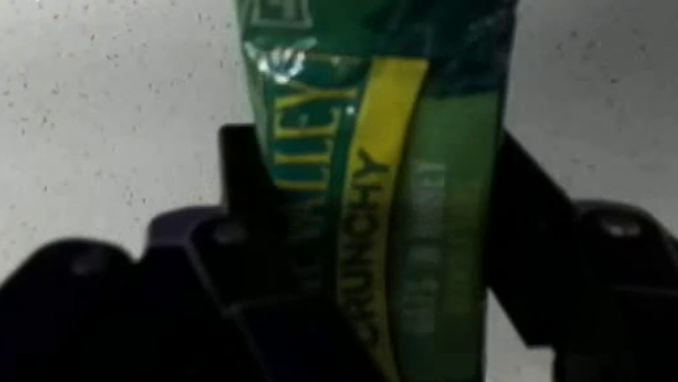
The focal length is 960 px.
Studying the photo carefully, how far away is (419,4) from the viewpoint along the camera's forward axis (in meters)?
0.140

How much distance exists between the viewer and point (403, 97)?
0.145 metres

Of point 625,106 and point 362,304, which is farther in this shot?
point 625,106

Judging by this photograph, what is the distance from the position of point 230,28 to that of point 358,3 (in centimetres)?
33.3

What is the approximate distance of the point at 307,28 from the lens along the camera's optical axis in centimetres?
14.1

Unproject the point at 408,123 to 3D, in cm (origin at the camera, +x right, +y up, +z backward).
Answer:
(1.0, 1.0, -14.6)

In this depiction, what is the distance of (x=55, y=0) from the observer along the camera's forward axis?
0.455 meters

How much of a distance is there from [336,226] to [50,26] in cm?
35.1

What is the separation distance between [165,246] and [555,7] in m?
0.367

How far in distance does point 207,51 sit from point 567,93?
0.175 metres

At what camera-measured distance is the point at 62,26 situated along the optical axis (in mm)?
460

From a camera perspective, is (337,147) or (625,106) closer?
(337,147)

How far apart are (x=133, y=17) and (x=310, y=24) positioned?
33.9 cm

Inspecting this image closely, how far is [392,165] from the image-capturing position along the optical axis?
149 millimetres

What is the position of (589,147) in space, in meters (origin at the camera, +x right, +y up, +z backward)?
(0.121, 0.023, -0.495)

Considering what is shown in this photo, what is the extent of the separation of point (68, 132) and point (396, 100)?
1.220 ft

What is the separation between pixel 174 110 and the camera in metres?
0.481

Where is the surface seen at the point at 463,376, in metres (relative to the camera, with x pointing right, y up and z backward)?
(0.020, -0.030, -0.166)

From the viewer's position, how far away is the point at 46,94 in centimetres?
47.6

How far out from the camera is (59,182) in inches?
19.56
